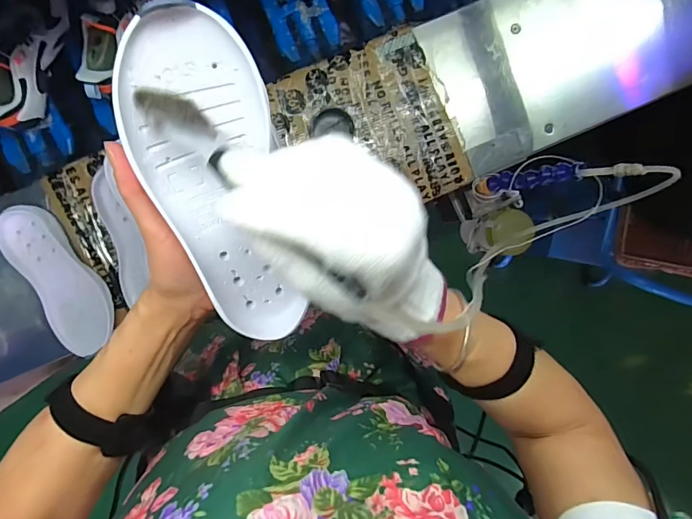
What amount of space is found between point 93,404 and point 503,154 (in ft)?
1.979

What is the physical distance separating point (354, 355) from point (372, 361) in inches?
0.72

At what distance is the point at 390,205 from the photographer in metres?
0.216

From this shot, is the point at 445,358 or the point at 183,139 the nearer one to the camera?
the point at 183,139

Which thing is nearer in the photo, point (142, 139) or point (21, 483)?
point (142, 139)

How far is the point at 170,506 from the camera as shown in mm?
203

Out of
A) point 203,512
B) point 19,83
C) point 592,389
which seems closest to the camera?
point 203,512

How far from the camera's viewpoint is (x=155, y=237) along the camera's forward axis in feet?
0.870

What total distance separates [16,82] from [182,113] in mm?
434

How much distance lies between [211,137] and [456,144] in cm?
46.5

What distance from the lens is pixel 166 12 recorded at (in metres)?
0.208

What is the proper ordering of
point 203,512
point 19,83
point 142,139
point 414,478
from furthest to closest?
point 19,83 > point 142,139 > point 414,478 > point 203,512

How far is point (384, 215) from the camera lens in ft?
0.696

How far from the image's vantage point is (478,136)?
25.32 inches

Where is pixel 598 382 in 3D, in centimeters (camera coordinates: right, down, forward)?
(97.7, 47.9, 168.1)

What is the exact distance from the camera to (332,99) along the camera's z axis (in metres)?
0.596

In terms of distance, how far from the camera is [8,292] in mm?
570

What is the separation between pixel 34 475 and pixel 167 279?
0.549ft

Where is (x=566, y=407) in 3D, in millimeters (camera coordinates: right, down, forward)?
(172, 116, 337)

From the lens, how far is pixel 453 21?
619mm

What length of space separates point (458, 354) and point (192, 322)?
0.648ft

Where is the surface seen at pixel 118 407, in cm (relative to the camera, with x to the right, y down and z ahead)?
(-16.9, 11.0, 30.2)

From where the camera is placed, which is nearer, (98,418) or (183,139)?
(183,139)
